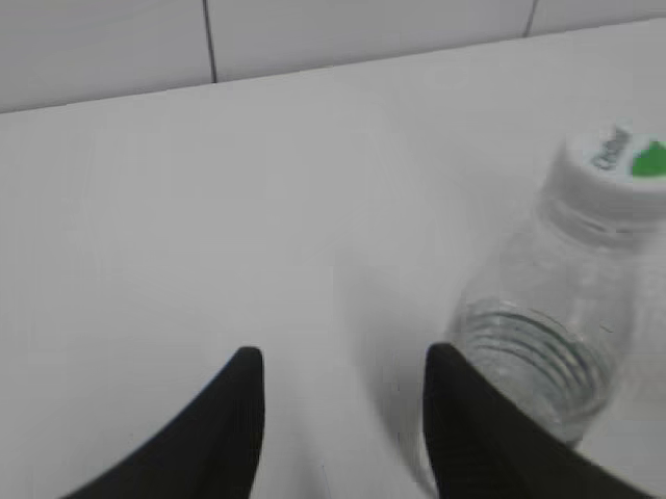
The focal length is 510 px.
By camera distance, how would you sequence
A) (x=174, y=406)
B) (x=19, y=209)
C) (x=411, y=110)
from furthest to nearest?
(x=411, y=110), (x=19, y=209), (x=174, y=406)

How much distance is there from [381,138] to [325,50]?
6.68 inches

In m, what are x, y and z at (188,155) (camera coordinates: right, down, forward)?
(-0.113, -0.061, 0.394)

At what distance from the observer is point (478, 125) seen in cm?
46.7

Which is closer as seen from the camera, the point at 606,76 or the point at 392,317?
the point at 392,317

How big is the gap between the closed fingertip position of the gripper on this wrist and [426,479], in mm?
134

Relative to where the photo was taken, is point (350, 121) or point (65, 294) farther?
point (350, 121)

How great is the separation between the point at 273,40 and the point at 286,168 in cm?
19.8

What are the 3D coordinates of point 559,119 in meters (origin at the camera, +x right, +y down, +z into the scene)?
(0.212, -0.111, 0.489)

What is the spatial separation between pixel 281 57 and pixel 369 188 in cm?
22.9

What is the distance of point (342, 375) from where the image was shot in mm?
260

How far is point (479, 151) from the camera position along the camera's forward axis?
433mm

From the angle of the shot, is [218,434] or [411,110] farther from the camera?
[411,110]

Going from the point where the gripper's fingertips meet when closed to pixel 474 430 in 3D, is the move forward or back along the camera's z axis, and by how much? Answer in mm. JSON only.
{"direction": "back", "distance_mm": 37}

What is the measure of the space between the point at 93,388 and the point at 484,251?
0.790 feet

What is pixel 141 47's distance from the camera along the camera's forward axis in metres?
0.47

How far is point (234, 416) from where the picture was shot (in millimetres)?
89

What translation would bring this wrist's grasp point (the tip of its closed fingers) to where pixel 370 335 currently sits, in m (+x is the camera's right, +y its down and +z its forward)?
(0.017, 0.023, 0.161)

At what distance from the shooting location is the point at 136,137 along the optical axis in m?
0.41

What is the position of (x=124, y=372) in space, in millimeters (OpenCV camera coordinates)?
(-102, 66, 248)

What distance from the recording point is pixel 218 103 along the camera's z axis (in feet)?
1.50

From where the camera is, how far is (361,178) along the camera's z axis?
1.275 ft

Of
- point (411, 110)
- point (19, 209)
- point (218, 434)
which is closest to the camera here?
point (218, 434)

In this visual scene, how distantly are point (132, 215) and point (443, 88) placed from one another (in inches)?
13.06

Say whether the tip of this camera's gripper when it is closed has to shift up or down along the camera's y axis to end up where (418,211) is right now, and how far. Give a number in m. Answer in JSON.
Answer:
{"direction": "up", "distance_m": 0.049}

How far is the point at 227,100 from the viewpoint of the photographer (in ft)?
1.52

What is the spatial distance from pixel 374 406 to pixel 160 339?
0.11 meters
